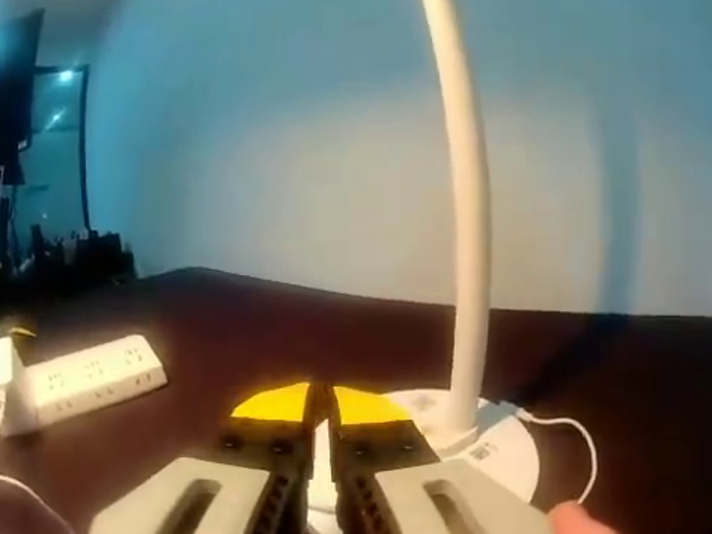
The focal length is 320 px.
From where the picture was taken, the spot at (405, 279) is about 490 mm away.
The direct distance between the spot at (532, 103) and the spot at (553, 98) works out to 31 mm.
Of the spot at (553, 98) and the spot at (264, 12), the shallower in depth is the spot at (553, 98).
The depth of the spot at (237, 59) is 571 mm.
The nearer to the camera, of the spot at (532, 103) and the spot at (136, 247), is the spot at (532, 103).
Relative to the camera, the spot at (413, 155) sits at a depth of 433 mm.
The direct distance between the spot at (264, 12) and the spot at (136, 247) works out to 1132 mm.
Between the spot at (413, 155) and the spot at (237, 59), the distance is 484 mm.
